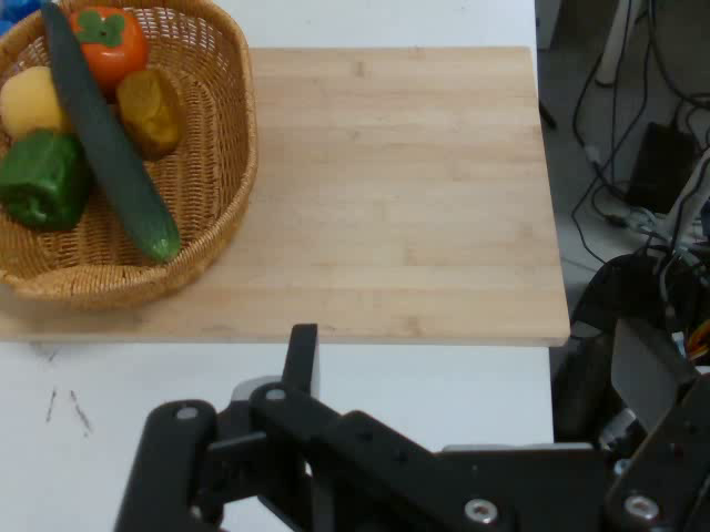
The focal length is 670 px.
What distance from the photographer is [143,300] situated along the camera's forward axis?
22.43 inches

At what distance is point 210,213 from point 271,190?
2.53 inches

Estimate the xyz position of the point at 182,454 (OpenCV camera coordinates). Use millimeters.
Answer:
(-29, 32, 115)

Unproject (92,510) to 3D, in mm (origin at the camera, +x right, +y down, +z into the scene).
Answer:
(-196, 183, 504)

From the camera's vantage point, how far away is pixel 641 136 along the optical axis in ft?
5.84

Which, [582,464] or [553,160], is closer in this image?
[582,464]

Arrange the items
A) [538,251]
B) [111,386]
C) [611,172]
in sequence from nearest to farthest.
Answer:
[111,386], [538,251], [611,172]

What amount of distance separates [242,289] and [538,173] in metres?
0.31

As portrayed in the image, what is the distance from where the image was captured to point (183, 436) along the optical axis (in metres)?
0.12

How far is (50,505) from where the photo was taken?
506mm

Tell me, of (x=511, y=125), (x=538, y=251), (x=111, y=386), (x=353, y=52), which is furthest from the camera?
(x=353, y=52)

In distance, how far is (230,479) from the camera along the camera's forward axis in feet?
0.43

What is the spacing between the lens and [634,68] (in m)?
1.91

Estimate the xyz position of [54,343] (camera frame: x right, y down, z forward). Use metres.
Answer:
(-0.256, 0.066, 0.576)

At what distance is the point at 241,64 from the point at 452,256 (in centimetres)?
27.8

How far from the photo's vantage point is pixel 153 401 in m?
0.55

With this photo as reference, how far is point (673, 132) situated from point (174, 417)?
188.1 cm

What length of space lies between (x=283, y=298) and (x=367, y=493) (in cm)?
49.0

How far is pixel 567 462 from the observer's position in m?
0.12

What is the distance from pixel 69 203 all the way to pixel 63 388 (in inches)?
6.47

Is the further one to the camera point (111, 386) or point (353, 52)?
point (353, 52)

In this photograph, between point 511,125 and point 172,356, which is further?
point 511,125

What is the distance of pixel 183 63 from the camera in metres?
0.73
